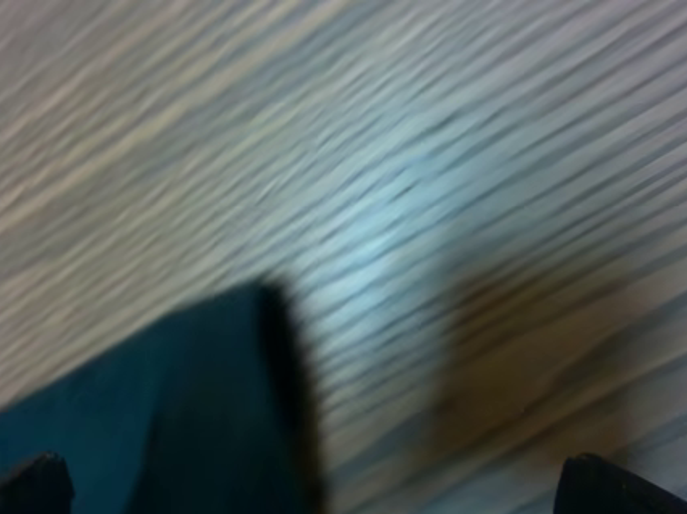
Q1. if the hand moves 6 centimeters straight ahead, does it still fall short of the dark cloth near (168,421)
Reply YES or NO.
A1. NO

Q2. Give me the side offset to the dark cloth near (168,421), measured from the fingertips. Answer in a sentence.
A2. Centering the tool tip on the dark cloth near (168,421) calls for a sideways translation of 0.037 meters to the left.

